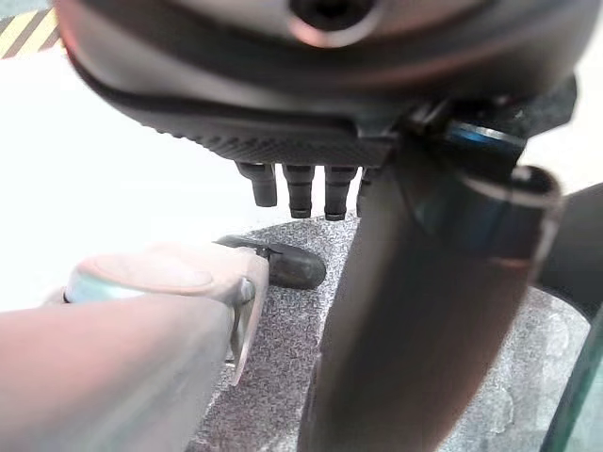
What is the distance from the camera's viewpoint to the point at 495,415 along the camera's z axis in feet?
1.752

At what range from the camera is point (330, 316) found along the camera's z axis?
8.5 cm

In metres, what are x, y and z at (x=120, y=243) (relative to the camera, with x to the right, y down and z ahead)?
(-0.329, 0.009, 0.482)

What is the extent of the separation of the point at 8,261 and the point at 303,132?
2.072 feet

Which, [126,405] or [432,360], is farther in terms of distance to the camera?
[126,405]

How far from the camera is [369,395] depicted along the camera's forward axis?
0.070 metres

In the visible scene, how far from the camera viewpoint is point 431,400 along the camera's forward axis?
0.216ft

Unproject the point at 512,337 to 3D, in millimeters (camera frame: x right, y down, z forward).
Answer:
(384, 194, 556)

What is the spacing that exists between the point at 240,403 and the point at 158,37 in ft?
1.753

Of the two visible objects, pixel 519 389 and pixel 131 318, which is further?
pixel 519 389

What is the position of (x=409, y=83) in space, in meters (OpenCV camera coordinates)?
(0.016, -0.027, 0.049)

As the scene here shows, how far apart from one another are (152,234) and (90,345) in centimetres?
43.9

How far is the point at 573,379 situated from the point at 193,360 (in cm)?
23.6

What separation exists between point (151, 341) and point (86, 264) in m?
0.074

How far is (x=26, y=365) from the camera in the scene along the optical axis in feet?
0.269

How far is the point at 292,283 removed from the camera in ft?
1.588

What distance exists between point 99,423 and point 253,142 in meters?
0.094

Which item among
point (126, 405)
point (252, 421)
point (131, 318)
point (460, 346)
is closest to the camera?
point (460, 346)

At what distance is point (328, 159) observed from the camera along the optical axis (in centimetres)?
7.9

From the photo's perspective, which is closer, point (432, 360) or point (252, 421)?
point (432, 360)

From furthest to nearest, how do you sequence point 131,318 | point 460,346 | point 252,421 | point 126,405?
point 252,421 → point 131,318 → point 126,405 → point 460,346

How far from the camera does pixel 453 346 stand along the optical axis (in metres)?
0.060

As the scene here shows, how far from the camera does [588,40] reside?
0.152 feet
